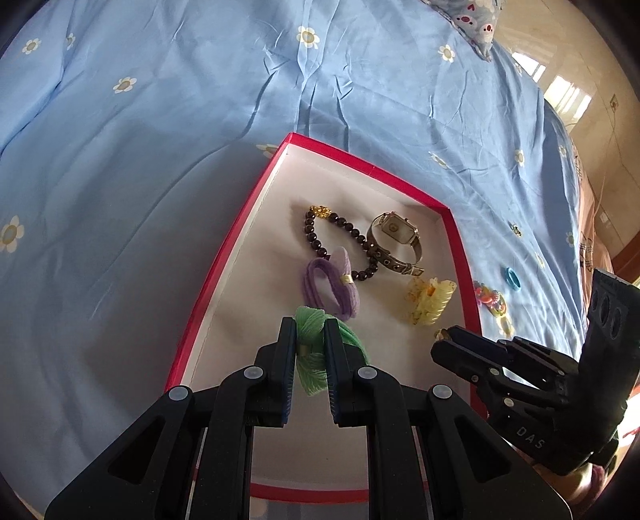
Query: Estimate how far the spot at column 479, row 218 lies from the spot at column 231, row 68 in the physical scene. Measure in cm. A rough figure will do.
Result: 45 cm.
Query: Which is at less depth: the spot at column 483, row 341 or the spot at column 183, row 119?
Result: The spot at column 483, row 341.
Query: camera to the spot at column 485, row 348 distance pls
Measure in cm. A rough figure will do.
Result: 14 cm.
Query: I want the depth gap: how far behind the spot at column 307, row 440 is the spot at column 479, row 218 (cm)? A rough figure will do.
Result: 18 cm.
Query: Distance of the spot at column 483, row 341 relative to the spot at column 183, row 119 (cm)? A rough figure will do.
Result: 40 cm.
